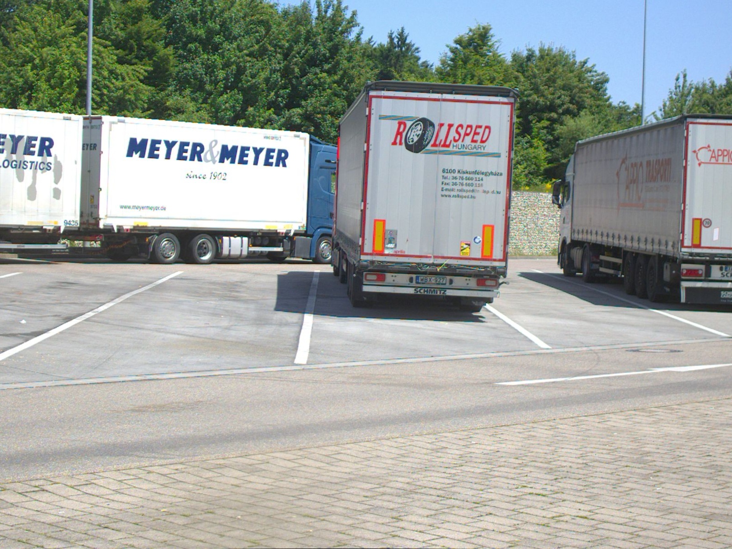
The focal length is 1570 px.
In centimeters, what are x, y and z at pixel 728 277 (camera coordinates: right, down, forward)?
(742, 7, 3225)

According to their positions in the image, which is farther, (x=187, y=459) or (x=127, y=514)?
(x=187, y=459)

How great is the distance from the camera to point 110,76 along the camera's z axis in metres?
51.8

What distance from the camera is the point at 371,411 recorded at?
45.0 ft

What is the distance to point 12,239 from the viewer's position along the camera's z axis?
4068 cm

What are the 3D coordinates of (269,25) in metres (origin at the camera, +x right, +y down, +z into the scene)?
(-3.73, -9.57, 60.49)

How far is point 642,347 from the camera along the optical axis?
23.4 meters

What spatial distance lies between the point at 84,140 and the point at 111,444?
31.7 meters

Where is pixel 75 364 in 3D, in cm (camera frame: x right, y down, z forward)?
(-331, 102, 1782)

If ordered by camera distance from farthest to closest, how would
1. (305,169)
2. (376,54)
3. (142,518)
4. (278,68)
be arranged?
(376,54), (278,68), (305,169), (142,518)

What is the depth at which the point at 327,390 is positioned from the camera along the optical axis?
15.7 meters

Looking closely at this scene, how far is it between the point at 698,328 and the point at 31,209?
19.8 metres

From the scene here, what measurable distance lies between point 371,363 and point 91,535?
12.2 m

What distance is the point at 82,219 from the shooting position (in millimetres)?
41915

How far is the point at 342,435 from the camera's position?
1182cm

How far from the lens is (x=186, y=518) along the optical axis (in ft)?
25.5

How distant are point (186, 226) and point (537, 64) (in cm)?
3273

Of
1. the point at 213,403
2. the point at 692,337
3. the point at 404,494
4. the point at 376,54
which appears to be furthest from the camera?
the point at 376,54

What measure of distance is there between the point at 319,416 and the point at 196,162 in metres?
32.2

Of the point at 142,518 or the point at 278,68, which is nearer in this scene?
the point at 142,518

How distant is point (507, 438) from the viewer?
35.6 ft

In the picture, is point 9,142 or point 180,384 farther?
point 9,142

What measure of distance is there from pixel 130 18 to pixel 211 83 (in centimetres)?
369
